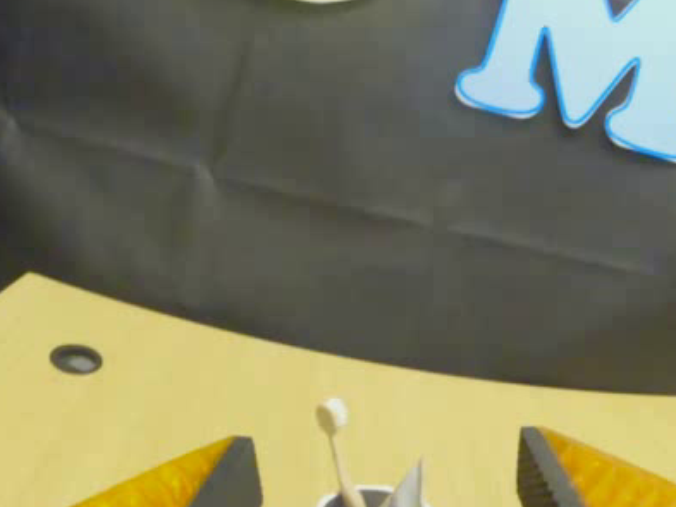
Along the viewing direction, how far away is the point at (663,64)? -> 0.702 meters
The point at (432,138) — depth? -> 0.784 meters
Compared with the point at (461,129), is the point at (640,445) closer to the camera? True or false? -> True
Which one's nearer, the point at (165,162) or the point at (596,423)? -> The point at (596,423)
